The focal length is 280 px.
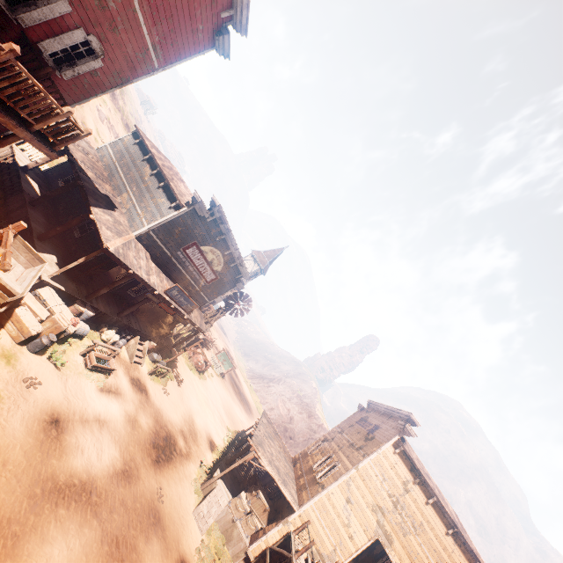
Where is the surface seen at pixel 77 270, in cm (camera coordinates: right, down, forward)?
(-991, -54, 1370)

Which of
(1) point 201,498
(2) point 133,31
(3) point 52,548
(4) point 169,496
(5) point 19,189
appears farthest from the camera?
(1) point 201,498

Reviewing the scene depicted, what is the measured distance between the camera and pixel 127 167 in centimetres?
1656

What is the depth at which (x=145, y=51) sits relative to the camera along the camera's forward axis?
405 inches

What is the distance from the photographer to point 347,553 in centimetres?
1506

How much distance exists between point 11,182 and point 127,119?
52.3m

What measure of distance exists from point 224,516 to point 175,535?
4.59 metres

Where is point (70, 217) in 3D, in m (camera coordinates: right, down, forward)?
(-11.35, -3.44, 15.16)

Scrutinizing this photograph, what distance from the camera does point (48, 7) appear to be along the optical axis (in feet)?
24.7

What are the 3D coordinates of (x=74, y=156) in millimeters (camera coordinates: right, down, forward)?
(-10338, -6255, 14047)

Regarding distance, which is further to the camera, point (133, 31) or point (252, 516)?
point (252, 516)

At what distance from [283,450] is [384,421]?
9200 millimetres

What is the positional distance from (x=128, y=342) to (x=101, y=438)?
271 inches

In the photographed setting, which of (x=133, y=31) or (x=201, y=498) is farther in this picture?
(x=201, y=498)

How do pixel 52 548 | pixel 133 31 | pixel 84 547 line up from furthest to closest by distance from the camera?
pixel 133 31 → pixel 84 547 → pixel 52 548

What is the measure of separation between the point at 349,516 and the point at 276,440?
962cm

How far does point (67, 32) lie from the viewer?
834 cm

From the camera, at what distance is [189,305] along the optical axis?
18281 millimetres

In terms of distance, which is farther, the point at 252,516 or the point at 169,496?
the point at 252,516

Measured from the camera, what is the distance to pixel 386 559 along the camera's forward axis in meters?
20.1

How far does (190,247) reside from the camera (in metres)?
17.1

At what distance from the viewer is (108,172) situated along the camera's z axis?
54.2ft

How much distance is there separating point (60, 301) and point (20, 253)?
234 cm
